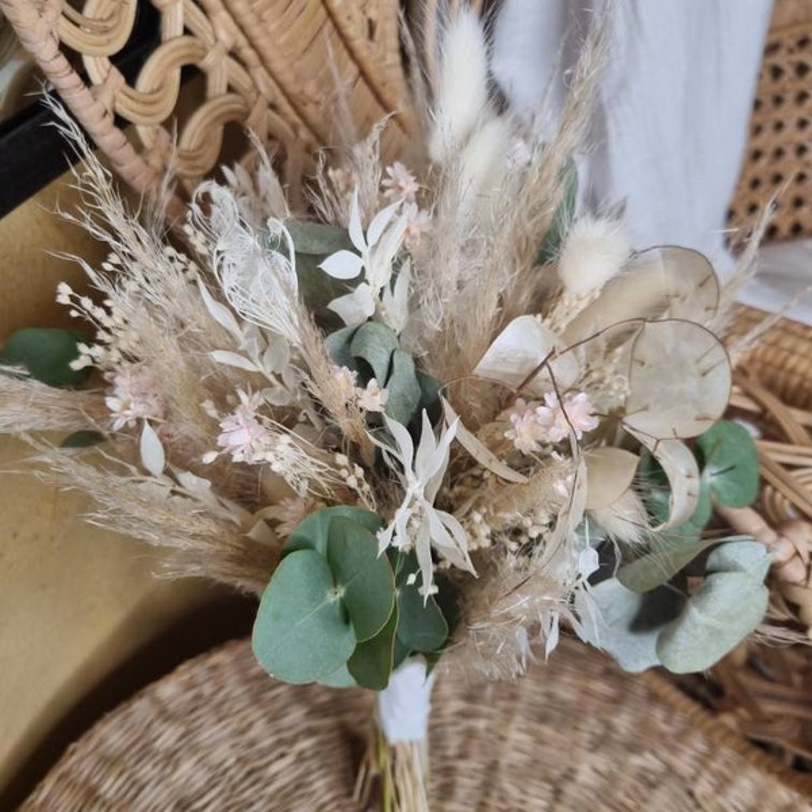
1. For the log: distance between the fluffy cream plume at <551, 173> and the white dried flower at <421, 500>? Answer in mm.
162 millimetres.
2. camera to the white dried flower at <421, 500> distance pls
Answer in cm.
56.7 centimetres.
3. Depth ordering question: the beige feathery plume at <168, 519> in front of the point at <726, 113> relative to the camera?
Yes.
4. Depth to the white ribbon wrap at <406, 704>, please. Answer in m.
0.739 metres.
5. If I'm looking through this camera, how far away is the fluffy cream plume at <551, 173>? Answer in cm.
61.4 centimetres.
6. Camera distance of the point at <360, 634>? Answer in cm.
59.9 centimetres.
